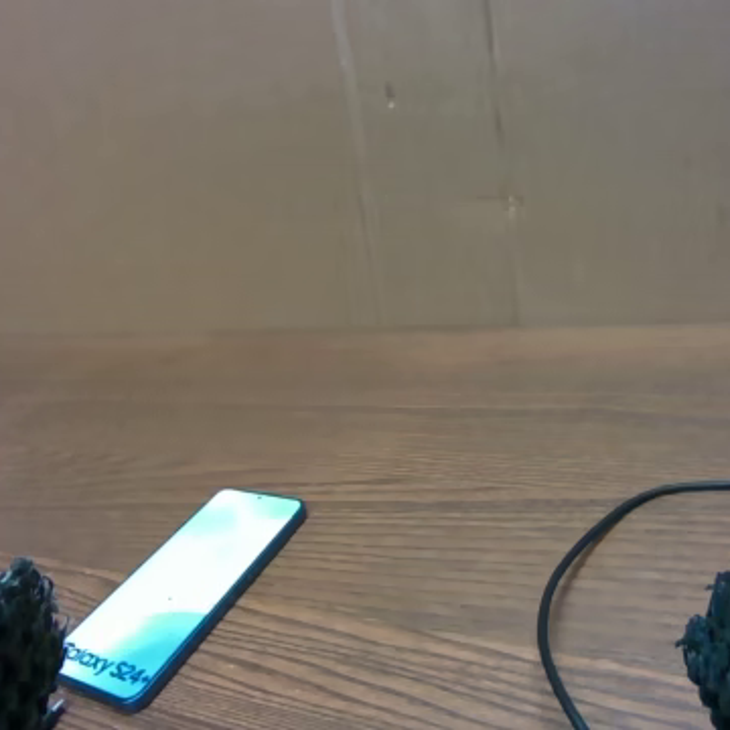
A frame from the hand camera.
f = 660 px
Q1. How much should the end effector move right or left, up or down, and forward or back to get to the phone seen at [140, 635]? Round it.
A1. 13 cm left / 21 cm down / 18 cm forward

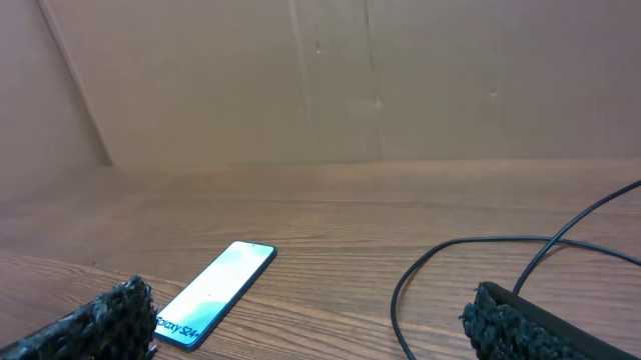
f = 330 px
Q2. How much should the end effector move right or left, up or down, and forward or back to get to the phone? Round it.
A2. 13 cm left / 21 cm down / 18 cm forward

